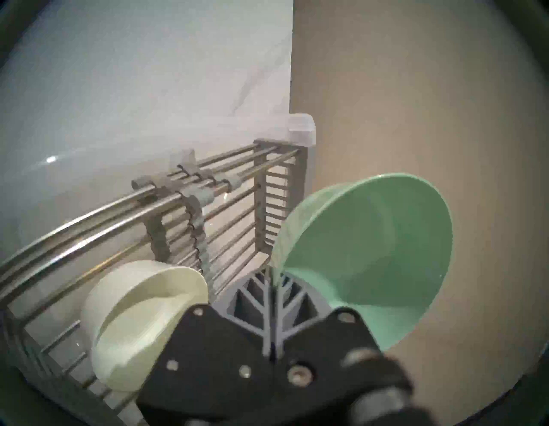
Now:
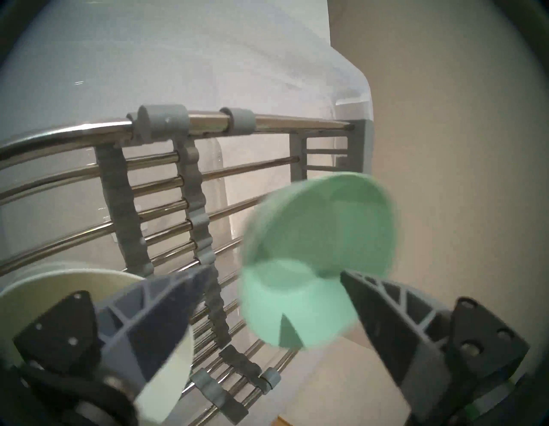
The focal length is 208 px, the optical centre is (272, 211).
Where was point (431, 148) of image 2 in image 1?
[374, 136]
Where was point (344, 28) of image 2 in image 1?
[308, 14]
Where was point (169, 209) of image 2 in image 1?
[180, 220]
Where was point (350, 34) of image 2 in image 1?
[313, 20]
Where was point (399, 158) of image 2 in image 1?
[346, 143]
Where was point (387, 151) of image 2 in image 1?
[336, 136]
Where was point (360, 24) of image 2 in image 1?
[323, 12]
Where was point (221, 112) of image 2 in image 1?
[225, 182]
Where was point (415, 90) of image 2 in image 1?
[366, 83]
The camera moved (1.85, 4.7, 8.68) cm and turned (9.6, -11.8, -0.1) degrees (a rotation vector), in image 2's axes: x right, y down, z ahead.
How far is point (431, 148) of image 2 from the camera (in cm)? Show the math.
Match in image 1: (374, 136)
Lens distortion: too large to triangulate
Depth by eye ~ 64.4 cm
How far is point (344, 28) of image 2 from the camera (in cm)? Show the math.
Match in image 1: (308, 14)
Lens distortion: too large to triangulate
Depth by eye ~ 66.8 cm
